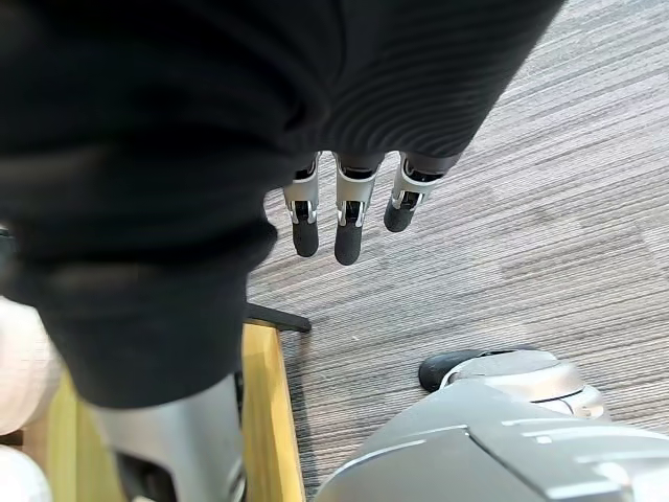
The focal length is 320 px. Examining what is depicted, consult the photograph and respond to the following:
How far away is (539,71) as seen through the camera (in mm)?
535

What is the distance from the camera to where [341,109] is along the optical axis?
5.8cm

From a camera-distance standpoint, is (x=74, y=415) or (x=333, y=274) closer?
(x=74, y=415)

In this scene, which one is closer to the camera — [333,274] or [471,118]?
[471,118]

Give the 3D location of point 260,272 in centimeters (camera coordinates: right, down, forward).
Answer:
(-13.8, 1.9, 66.6)

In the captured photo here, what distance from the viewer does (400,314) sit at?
53.9 cm

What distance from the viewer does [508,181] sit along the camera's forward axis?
0.52m

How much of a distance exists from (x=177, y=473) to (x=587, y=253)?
0.57m

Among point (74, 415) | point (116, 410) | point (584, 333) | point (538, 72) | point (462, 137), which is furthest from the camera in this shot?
point (538, 72)

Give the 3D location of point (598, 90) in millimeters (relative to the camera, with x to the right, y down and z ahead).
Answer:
(436, -276, 492)

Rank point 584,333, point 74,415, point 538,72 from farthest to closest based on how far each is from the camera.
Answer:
point 538,72, point 584,333, point 74,415

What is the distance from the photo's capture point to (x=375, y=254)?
579 millimetres

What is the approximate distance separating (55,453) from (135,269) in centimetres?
22.1

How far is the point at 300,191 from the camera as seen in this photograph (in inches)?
4.43

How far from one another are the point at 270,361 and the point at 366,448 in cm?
40.3

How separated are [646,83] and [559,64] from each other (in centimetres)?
12.9

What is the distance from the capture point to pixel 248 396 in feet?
1.64

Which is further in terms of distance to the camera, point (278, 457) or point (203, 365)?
point (278, 457)

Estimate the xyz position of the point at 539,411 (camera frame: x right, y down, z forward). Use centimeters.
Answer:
(9.6, 6.6, 14.0)

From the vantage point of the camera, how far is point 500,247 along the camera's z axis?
1.654ft

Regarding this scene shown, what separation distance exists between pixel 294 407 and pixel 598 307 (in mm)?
503

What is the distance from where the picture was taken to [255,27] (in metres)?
0.04

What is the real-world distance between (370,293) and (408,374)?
149 millimetres
